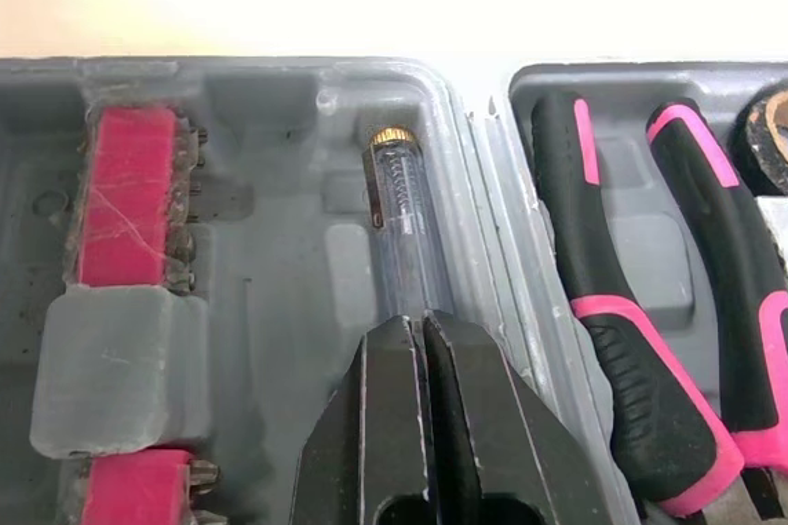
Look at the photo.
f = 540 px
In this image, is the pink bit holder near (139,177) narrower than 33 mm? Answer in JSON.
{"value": true}
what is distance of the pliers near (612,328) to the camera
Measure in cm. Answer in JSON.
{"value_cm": 10.7}
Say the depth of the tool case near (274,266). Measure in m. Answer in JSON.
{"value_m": 0.118}
